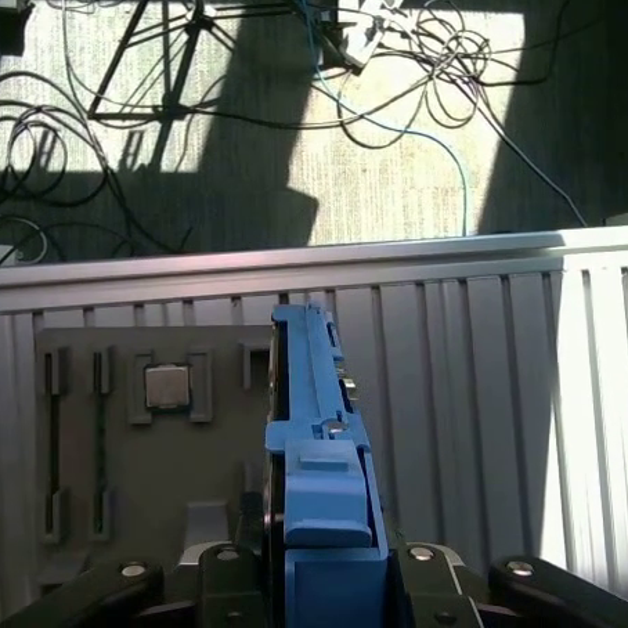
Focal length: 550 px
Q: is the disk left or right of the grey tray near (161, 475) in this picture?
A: right
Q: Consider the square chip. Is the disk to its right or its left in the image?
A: right
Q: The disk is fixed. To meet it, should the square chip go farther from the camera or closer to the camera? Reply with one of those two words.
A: closer
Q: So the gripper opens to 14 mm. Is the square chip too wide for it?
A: yes
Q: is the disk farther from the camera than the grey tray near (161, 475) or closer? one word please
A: closer
